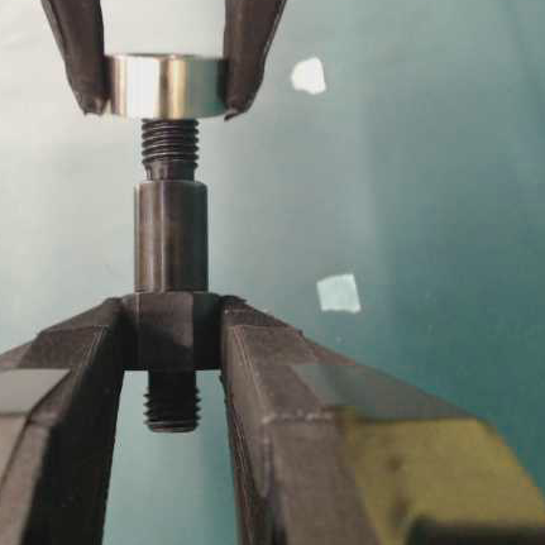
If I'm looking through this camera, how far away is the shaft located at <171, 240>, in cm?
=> 13.1 centimeters
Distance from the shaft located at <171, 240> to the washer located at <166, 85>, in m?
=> 0.024 meters
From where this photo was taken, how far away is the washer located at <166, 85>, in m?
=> 0.128 meters
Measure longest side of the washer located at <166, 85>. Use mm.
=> 18 millimeters
